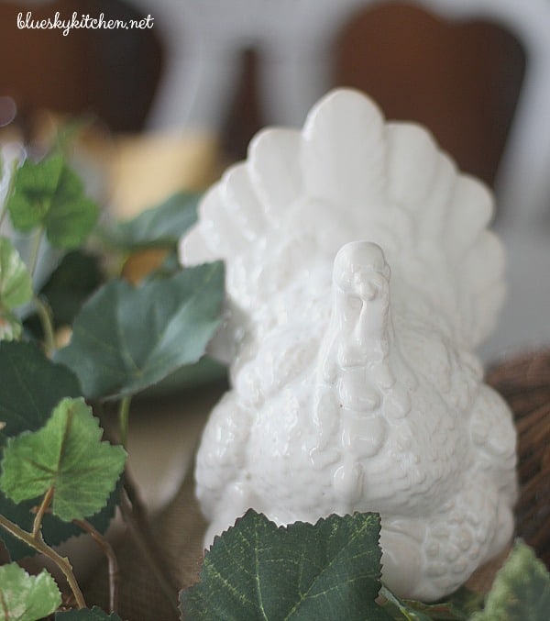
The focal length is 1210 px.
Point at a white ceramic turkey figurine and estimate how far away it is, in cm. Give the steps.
Location: (360, 343)
Endpoints: (316, 105), (408, 596)
Size in pixels = sqrt((408 - 316)^2 + (596 - 105)^2) = 500 px
True size: about 20.5 cm
Depth = focal length * true size / size in pixels = 1210 * 20.5 / 500 = 49.6 cm
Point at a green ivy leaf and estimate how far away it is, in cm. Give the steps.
Location: (290, 572)
Endpoints: (181, 593), (379, 561)
Size in pixels = sqrt((379 - 181)^2 + (593 - 561)^2) = 201 px
True size: about 7.2 cm
Depth = focal length * true size / size in pixels = 1210 * 7.2 / 201 = 43.3 cm
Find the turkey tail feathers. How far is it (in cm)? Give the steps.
Location: (359, 207)
Endpoints: (225, 174), (502, 251)
Size in pixels = sqrt((502 - 225)^2 + (251 - 174)^2) = 288 px
True size: about 12.9 cm
Depth = focal length * true size / size in pixels = 1210 * 12.9 / 288 = 54.2 cm
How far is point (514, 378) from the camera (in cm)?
58.5
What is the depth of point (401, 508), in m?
0.47
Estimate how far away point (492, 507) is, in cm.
49.3
